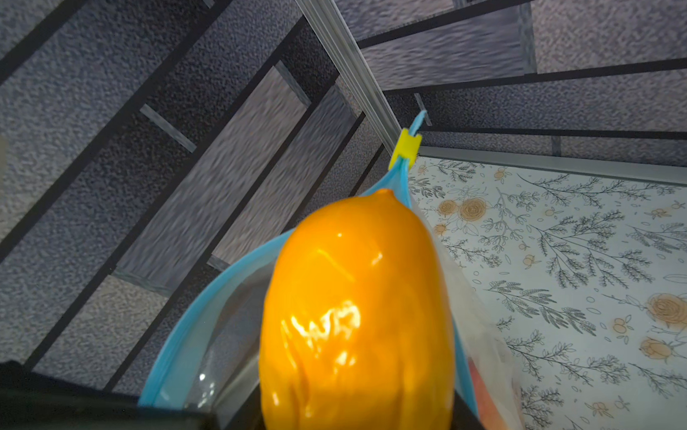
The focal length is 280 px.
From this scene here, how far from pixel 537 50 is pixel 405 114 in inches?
9.90

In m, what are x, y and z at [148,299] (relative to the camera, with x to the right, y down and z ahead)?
(-0.273, 0.112, 0.394)

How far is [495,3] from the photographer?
31.9 cm

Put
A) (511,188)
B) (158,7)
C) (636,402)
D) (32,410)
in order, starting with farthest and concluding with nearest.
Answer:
(511,188)
(158,7)
(636,402)
(32,410)

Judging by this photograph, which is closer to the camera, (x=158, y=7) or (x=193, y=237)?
(x=158, y=7)

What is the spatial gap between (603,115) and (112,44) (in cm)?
57.3

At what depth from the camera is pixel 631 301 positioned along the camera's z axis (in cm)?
26.9

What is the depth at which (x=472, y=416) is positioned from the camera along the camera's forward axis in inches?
2.75

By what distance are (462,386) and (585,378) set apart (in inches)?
10.30

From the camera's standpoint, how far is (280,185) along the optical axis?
0.49 m

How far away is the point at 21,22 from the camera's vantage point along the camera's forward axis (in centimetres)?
27.6

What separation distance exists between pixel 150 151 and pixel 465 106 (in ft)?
1.50

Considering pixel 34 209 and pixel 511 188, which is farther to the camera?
pixel 511 188

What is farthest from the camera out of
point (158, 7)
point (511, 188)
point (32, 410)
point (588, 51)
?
point (511, 188)

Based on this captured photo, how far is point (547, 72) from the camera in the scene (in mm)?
341

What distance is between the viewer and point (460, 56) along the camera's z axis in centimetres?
39.2

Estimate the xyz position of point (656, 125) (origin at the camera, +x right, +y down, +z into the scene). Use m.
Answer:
(0.354, -0.094, 0.312)

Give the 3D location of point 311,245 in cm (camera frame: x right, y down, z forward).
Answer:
(-0.8, 0.8, 7.4)

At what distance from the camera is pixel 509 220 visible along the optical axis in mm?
382

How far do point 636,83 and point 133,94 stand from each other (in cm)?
56.0

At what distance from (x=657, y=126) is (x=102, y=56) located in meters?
0.62

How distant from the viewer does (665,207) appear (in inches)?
11.62

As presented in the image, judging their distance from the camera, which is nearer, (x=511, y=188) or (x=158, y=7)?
(x=158, y=7)
